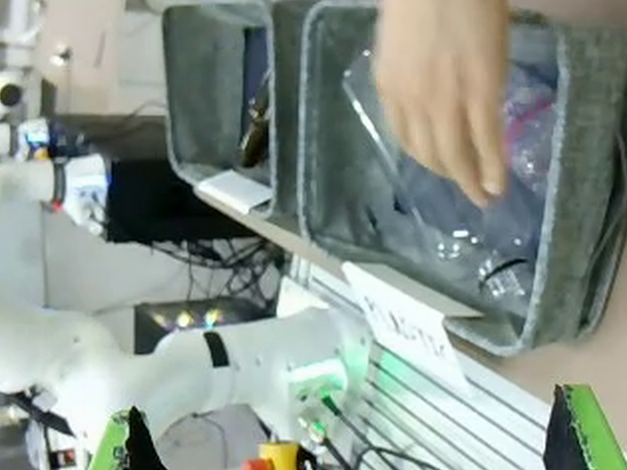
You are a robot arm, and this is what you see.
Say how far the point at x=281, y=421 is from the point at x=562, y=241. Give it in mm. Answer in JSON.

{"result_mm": 661}

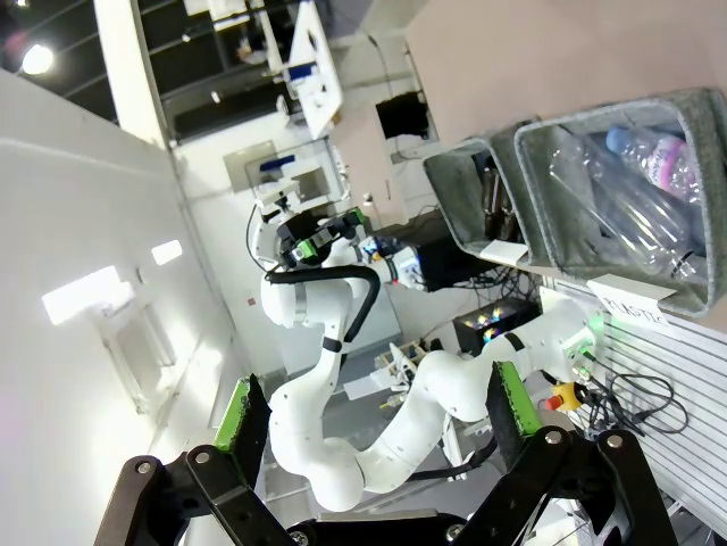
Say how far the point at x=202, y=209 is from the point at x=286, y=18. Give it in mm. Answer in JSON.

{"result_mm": 2703}

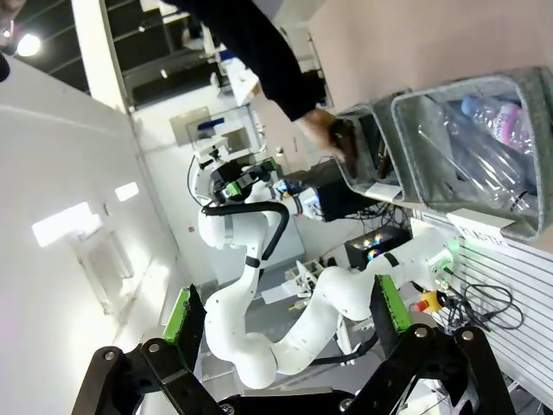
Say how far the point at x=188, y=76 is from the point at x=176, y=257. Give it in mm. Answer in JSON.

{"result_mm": 3173}

